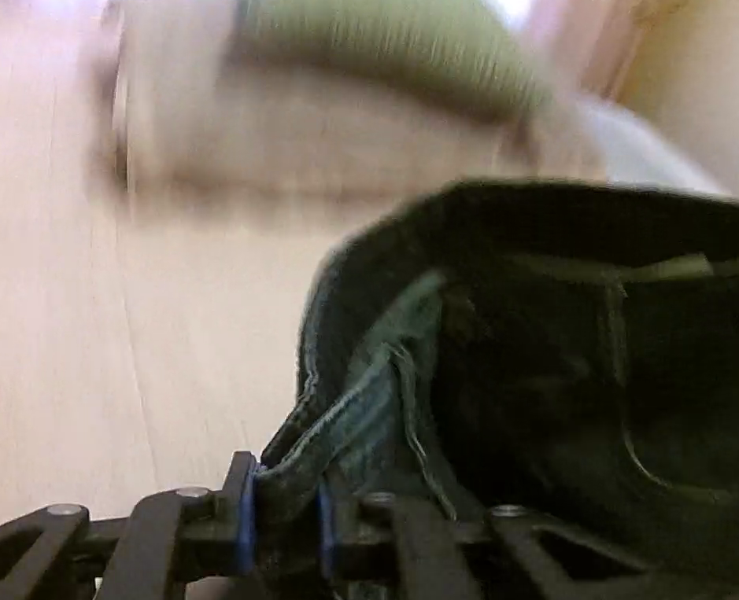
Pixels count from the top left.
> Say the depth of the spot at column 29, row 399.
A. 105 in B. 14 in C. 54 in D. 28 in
B
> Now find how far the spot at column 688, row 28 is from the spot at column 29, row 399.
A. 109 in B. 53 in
A
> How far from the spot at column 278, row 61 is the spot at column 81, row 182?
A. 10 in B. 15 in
A
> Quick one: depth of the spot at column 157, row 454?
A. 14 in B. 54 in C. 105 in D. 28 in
A
